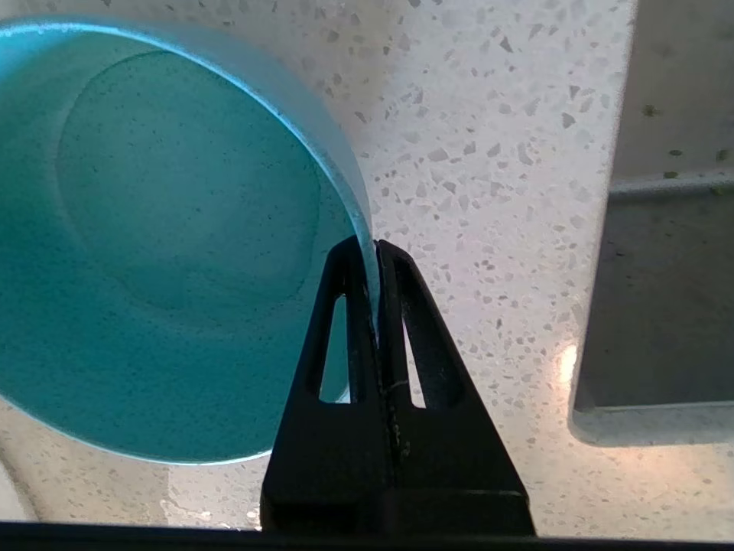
Relative to the camera, the spot at (503, 360) sits at a depth of 20.2 centimetres.
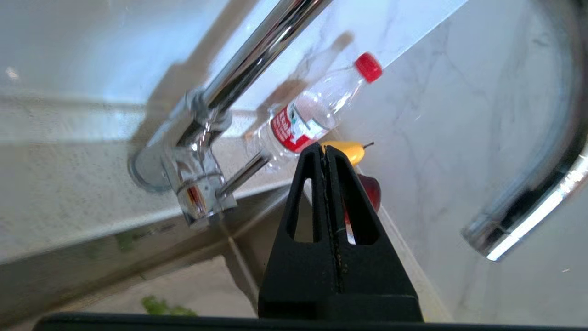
Relative to the camera, the spot at (81, 129) sits at a depth of 26.0 centimetres.
